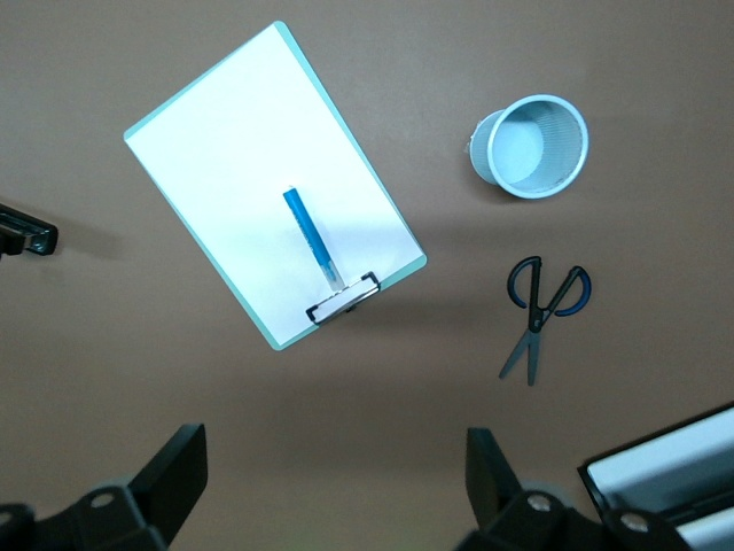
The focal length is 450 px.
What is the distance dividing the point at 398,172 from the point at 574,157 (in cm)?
18.1

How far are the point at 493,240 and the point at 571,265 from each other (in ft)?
0.32

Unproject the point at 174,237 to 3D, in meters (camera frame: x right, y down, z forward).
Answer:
(-0.232, -0.048, 0.525)

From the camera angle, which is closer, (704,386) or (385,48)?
(385,48)

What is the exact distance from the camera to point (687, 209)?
497 millimetres

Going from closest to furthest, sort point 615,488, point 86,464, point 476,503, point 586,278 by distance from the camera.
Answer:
point 476,503, point 586,278, point 615,488, point 86,464

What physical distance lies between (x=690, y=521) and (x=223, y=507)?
22.57 inches

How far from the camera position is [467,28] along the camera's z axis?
461 millimetres

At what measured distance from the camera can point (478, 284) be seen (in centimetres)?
52.7

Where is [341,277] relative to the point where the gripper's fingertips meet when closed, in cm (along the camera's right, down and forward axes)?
(-2.3, -6.0, 36.4)

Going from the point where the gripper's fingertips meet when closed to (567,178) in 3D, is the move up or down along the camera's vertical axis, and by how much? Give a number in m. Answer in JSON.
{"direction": "up", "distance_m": 0.151}

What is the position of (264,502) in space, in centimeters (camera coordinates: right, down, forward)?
(-14.7, 31.3, 61.4)

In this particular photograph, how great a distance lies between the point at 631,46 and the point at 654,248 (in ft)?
0.72

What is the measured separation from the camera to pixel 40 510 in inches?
24.72

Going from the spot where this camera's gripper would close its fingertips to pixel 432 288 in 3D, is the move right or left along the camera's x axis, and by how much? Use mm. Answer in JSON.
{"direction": "right", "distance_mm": 86}

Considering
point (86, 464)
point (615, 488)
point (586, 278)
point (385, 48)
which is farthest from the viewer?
point (86, 464)

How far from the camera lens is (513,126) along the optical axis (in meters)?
0.48

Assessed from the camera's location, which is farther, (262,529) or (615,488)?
(262,529)

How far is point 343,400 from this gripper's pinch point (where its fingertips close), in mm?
419

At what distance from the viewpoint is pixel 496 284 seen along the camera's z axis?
0.53 metres

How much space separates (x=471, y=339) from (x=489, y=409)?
0.327 ft

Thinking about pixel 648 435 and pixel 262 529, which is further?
pixel 262 529

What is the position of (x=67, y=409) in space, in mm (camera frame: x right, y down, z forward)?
(-405, 176, 587)

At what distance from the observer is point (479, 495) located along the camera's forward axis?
0.13 meters

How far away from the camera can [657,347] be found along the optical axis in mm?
538

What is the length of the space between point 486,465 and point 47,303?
2.009 ft

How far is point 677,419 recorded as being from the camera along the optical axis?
560 mm
